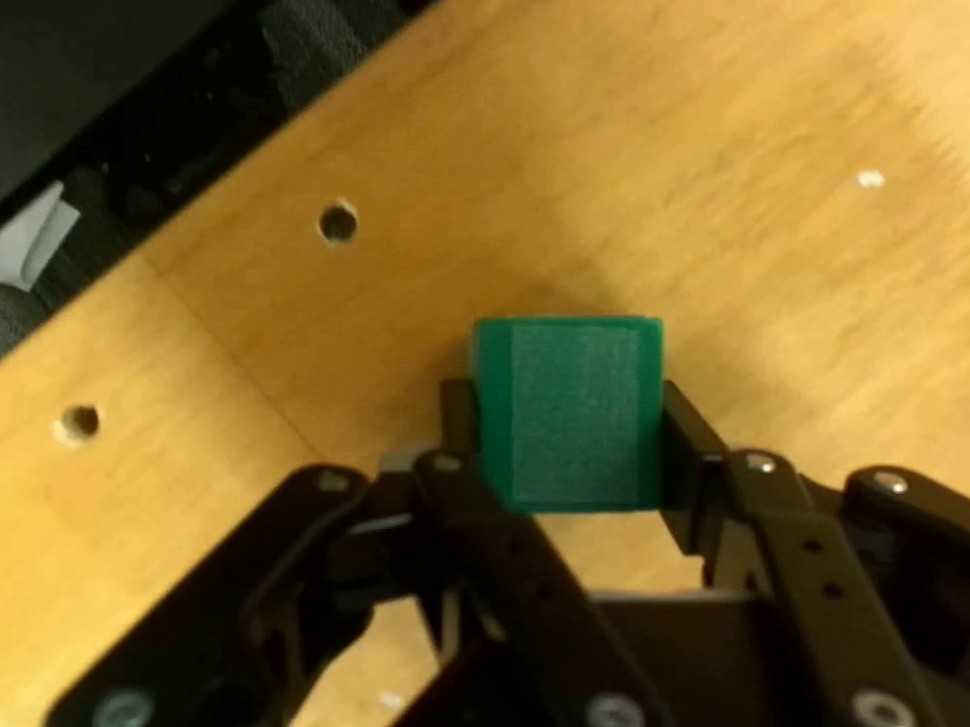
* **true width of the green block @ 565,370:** 1.4 in
